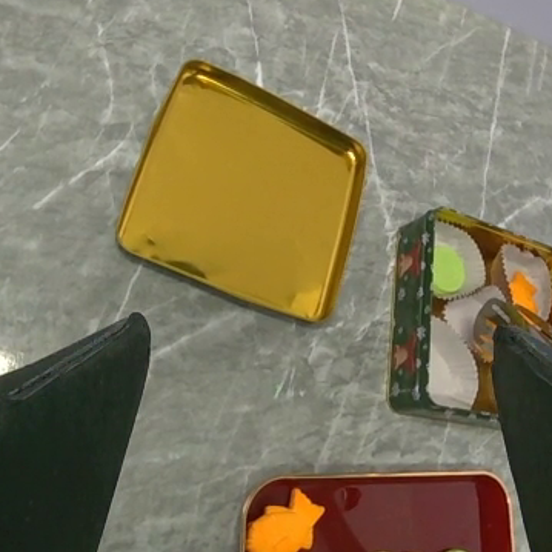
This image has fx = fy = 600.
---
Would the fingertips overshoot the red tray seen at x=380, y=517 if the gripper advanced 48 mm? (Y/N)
N
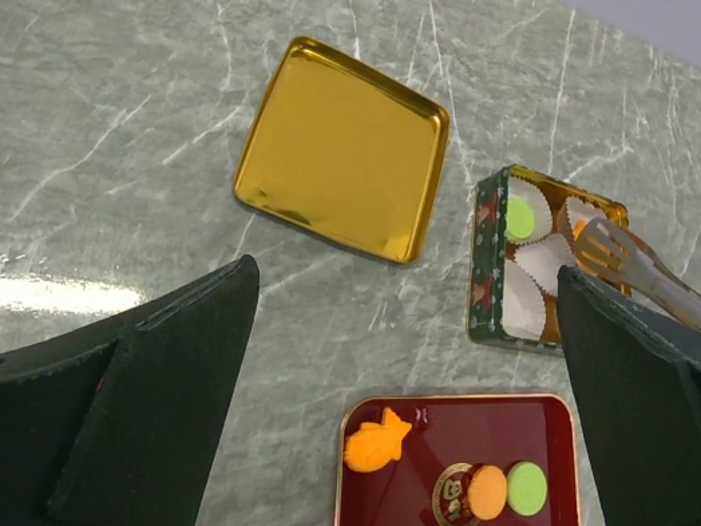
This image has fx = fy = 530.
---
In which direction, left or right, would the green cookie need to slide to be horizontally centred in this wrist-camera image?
left
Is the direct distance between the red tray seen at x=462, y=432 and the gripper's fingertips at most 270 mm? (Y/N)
N
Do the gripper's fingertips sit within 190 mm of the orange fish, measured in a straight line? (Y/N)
N
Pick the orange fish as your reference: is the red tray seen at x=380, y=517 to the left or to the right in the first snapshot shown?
right
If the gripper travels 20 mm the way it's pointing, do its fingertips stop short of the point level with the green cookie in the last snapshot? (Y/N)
Y
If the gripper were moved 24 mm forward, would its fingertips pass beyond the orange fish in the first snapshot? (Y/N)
N
